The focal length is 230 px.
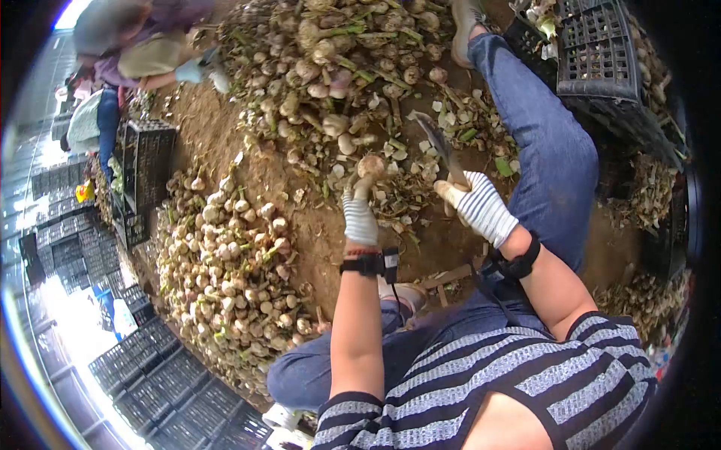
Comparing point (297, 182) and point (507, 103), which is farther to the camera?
point (297, 182)

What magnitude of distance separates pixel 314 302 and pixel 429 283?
408mm

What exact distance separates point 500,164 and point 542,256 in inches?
13.78

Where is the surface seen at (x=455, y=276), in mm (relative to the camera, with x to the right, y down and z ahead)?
(305, 173, 614)

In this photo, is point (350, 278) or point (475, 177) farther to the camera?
point (350, 278)

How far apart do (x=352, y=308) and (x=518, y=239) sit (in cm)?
26.6

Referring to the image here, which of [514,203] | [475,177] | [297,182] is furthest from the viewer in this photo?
[297,182]

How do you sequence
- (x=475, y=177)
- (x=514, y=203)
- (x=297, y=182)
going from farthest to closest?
(x=297, y=182) → (x=514, y=203) → (x=475, y=177)

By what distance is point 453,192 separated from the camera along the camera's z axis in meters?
0.287

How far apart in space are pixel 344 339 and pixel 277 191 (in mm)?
528

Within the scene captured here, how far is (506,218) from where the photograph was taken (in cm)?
25.9

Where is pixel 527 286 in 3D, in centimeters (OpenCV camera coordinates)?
(26.9, 10.5, 26.4)

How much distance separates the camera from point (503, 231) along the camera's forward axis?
0.255 meters

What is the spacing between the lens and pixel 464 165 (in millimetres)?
549

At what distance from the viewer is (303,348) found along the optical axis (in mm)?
440

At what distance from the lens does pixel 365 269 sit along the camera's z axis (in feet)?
1.270

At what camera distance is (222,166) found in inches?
30.41

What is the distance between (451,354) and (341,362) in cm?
16.9

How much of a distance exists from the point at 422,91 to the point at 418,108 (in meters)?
0.050

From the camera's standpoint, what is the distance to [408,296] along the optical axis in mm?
578

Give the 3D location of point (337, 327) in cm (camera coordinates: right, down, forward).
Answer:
(-2.2, 18.0, 34.9)

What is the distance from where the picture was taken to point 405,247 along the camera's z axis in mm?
632
